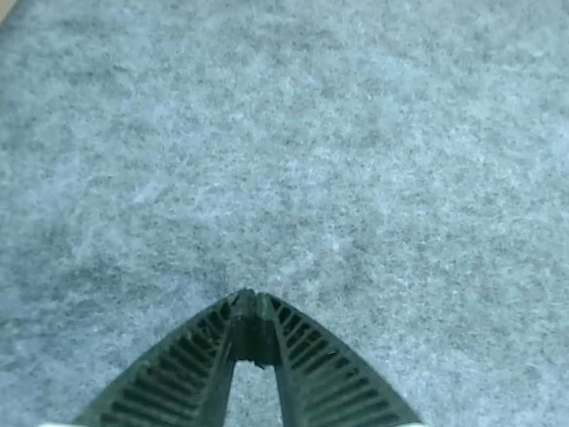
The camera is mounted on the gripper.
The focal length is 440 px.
How far does pixel column 232, row 5 lie from the point of view of this shot?
A. 0.493 m
B. 0.101 m
C. 0.290 m
D. 0.171 m
=> D
how far between pixel column 232, row 5 and pixel column 65, row 372
A. 0.259 m
B. 0.482 m
C. 0.139 m
D. 0.895 m
=> C
How far away from the viewer does pixel column 358, row 30 sit?
A. 0.100 m
B. 0.180 m
C. 0.056 m
D. 0.031 m
=> B
Less than 0.07 m between the lens and pixel column 118, row 91?
A. Yes
B. No
=> B
How much further from the camera does pixel column 317, row 270 appear to be than pixel column 65, row 372?
A. 0.003 m
B. 0.023 m
C. 0.012 m
D. 0.006 m
=> B
